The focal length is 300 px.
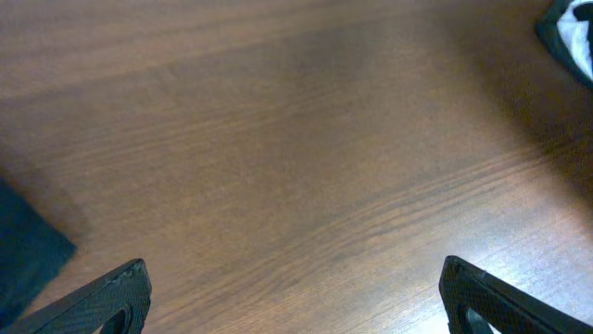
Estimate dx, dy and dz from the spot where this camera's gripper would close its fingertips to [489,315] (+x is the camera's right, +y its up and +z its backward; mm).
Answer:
(48, -2, 23)

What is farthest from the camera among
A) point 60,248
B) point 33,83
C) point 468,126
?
point 468,126

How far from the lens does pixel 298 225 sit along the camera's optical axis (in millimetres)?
316

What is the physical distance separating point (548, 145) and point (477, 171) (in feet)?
0.439

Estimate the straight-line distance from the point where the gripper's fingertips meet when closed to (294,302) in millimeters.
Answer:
221

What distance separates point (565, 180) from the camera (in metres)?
0.406

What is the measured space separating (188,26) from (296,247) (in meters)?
0.287

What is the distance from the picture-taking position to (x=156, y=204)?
29.5cm

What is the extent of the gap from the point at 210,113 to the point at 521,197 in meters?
0.399

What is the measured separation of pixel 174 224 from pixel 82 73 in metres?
0.192

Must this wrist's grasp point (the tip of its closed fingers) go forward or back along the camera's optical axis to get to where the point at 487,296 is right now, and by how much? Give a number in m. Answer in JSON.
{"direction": "back", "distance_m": 0.022}

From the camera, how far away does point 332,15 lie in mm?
408

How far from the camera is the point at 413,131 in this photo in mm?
380

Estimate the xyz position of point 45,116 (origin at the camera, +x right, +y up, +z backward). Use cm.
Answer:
(-25.2, 5.2, -29.8)

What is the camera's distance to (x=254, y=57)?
36.4cm

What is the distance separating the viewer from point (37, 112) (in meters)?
0.297

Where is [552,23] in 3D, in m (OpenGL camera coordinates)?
(0.406, 0.230, -0.475)

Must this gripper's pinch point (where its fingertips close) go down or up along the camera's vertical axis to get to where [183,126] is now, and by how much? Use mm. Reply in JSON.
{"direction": "up", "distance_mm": 78}

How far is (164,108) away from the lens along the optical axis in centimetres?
32.4

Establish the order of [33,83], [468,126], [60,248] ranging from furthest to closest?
[468,126]
[33,83]
[60,248]

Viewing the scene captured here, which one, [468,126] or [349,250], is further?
[468,126]

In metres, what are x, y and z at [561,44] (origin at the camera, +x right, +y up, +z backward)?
(0.415, 0.195, -0.468)

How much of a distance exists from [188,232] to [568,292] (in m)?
0.443

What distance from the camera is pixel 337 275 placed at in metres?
0.310

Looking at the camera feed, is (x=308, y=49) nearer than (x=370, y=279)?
No

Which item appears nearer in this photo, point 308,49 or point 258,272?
point 258,272

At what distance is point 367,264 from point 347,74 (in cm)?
23.1
